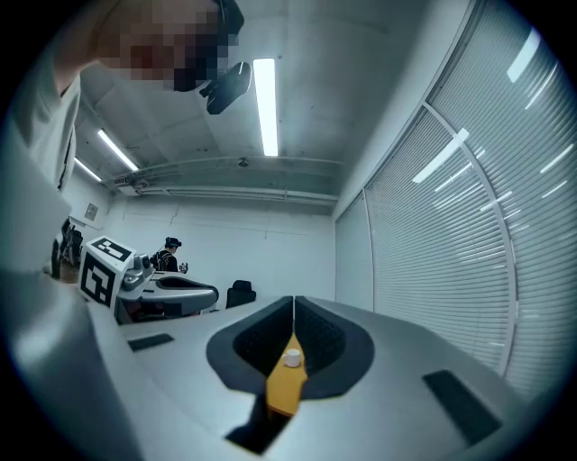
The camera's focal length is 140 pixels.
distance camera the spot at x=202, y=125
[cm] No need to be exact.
214 centimeters.

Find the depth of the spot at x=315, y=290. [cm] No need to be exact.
238 centimeters.

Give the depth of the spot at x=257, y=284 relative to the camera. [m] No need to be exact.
2.43 meters.

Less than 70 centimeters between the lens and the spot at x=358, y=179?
No.

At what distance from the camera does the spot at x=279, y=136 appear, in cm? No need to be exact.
232 centimeters.

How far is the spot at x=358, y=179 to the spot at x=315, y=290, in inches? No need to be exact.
79 inches.

